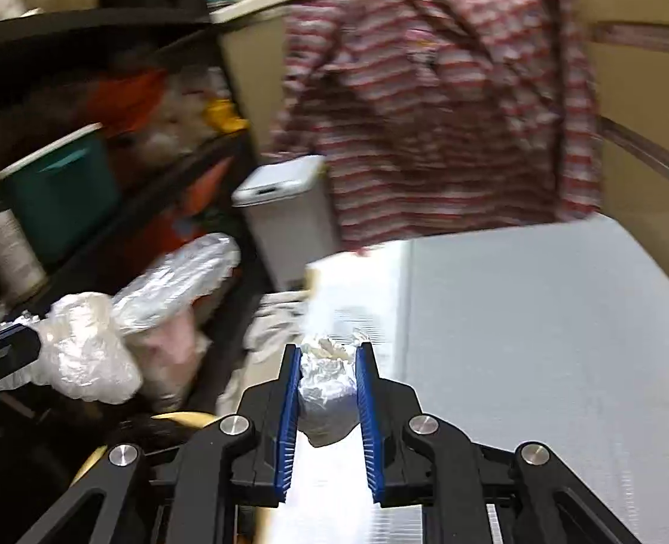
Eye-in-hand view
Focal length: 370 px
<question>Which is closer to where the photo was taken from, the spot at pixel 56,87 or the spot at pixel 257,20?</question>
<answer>The spot at pixel 56,87 is the nearer one.</answer>
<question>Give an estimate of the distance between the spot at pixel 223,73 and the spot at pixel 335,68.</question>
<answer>Roughly 32.2cm.</answer>
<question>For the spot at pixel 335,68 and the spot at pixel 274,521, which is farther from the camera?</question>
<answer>The spot at pixel 335,68, it's more distant.</answer>
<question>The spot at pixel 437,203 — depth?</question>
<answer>It's about 101.9cm away.</answer>
